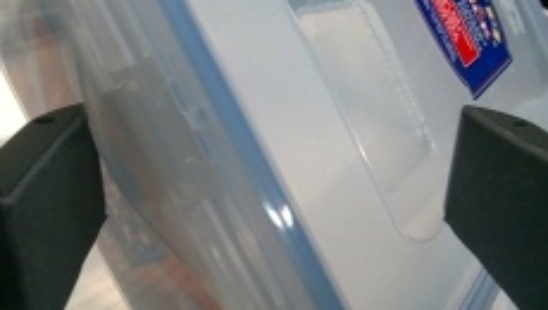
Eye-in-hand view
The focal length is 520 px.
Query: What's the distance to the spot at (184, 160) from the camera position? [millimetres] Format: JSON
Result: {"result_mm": 91}
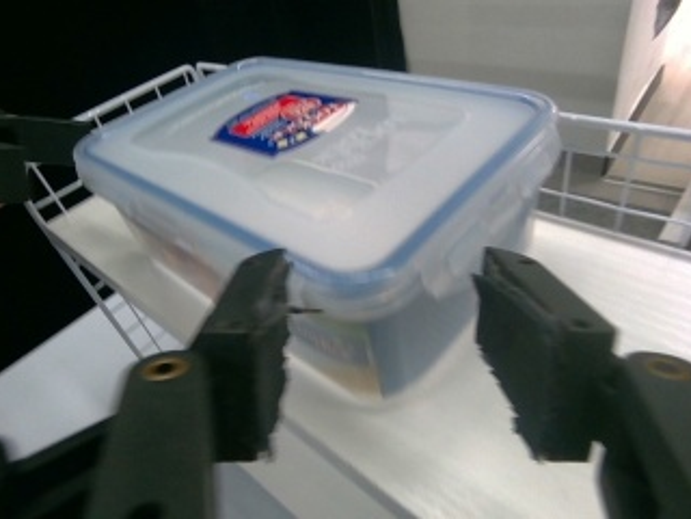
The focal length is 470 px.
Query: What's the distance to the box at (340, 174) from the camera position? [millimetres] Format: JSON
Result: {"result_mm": 162}
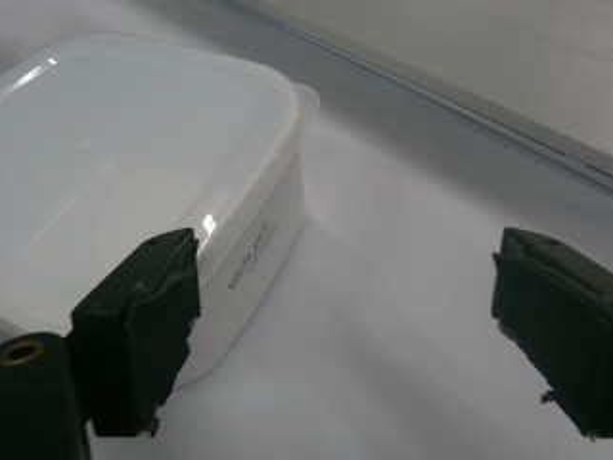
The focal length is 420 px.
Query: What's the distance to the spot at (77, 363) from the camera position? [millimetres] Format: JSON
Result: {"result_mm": 65}
